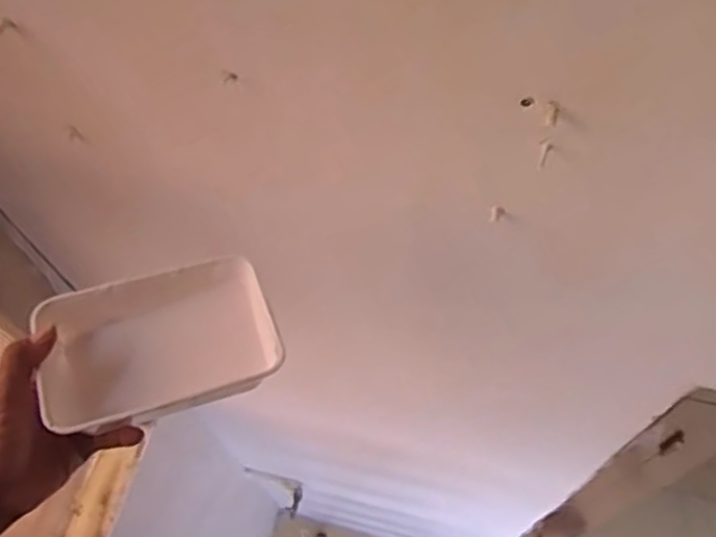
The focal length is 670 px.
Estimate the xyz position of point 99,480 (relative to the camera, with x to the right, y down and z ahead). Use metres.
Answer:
(-0.537, 0.440, 1.398)

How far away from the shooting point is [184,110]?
64.6 cm

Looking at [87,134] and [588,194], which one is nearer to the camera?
[588,194]

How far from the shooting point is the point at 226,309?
53.5 centimetres

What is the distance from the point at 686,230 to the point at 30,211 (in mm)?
723

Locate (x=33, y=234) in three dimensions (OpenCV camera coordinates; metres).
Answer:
(-0.414, -0.043, 0.861)

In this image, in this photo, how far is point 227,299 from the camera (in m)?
0.540

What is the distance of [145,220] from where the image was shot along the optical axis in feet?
2.546

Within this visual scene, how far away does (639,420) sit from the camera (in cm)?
96.4

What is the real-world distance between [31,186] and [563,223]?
23.28 inches

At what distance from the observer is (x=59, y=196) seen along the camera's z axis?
0.777 metres

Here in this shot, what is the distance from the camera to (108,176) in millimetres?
728

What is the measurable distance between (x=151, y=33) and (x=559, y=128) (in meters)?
0.360

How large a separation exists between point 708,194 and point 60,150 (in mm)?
624

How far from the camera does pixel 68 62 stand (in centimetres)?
62.4

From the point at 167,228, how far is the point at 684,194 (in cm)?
53.8

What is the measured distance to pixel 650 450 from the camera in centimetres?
103.6

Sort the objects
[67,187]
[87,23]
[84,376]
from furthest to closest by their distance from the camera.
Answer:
[67,187], [87,23], [84,376]

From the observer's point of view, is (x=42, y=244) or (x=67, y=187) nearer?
(x=67, y=187)

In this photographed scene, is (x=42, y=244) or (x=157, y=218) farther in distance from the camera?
(x=42, y=244)

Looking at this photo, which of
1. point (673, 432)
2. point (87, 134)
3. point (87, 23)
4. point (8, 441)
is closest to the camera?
point (8, 441)

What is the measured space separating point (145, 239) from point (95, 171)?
0.105 meters

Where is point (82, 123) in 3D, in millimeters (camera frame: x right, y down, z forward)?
(-276, -145, 675)
